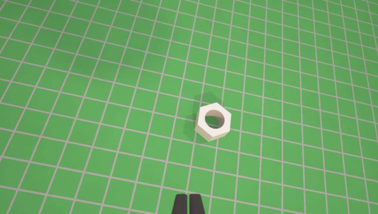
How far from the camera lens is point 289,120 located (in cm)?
33.8

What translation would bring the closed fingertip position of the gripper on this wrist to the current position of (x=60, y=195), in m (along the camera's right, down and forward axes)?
(-0.130, 0.037, 0.119)

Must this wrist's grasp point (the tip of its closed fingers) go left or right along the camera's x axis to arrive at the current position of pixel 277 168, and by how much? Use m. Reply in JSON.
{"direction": "right", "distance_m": 0.109}

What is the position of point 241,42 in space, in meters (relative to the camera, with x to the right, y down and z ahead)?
(0.079, -0.096, 0.377)

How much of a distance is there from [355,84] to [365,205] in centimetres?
17.5

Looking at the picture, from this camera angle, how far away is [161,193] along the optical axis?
27.3 cm

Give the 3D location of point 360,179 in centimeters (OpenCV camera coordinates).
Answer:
(21.8, 9.3, 32.0)

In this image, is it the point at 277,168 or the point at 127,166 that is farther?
the point at 277,168

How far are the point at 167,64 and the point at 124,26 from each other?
0.084 meters

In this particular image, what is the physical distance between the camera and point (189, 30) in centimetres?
37.0

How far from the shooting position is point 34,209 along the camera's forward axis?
247 millimetres

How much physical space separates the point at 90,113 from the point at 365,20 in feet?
1.579

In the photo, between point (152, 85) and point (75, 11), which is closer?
point (152, 85)

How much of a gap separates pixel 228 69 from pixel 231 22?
88mm

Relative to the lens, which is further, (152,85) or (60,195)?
(152,85)

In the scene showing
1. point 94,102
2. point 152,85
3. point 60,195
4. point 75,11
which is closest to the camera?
point 60,195

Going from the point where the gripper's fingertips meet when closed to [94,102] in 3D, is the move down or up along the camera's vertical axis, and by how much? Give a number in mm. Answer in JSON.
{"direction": "up", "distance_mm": 58}

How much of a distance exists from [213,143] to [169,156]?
5.5 centimetres

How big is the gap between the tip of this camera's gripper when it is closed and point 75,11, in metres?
0.322

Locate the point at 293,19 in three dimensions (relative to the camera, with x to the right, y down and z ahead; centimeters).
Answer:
(17.3, -14.4, 41.6)

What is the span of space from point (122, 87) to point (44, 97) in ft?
0.293

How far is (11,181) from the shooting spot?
0.253 m

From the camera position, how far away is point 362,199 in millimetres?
310

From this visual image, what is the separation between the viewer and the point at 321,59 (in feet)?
1.285

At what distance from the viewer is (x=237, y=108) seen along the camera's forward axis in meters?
0.331

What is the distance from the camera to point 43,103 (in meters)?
0.290

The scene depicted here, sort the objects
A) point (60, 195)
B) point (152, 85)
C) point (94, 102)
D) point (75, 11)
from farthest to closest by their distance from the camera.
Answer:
point (75, 11), point (152, 85), point (94, 102), point (60, 195)
